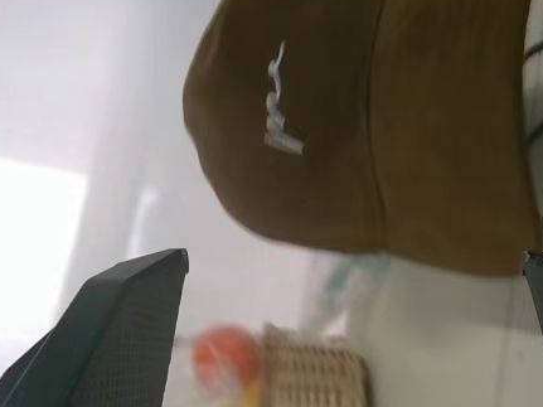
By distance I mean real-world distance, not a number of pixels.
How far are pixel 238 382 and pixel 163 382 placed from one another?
1.394 feet

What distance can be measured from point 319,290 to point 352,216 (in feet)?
1.279

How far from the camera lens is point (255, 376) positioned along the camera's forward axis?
48.6 centimetres

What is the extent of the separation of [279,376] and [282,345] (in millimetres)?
42

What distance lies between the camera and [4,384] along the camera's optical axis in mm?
63

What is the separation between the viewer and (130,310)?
0.252 ft

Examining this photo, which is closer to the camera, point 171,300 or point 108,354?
point 108,354

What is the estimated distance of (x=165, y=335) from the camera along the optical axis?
0.092m

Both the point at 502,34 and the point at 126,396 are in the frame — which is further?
the point at 502,34

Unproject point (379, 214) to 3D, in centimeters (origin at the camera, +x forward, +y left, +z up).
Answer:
(22.2, -4.9, -0.5)

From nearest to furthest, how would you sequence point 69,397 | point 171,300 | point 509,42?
point 69,397 → point 171,300 → point 509,42

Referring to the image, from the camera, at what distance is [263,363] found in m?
0.493

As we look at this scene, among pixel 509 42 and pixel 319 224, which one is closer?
pixel 509 42

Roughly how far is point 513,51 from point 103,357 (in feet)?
0.482

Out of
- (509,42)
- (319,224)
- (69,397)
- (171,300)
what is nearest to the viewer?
(69,397)

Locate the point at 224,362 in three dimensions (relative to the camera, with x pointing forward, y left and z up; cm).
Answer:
(50.2, 4.7, -16.1)

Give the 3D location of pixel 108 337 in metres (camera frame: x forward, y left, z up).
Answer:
(0.069, 0.022, -0.018)

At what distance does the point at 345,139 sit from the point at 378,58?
3.7 cm

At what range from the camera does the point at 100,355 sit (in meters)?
0.067

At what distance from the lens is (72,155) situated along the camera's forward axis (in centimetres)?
84.7

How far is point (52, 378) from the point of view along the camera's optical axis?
63mm

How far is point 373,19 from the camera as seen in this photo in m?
0.199
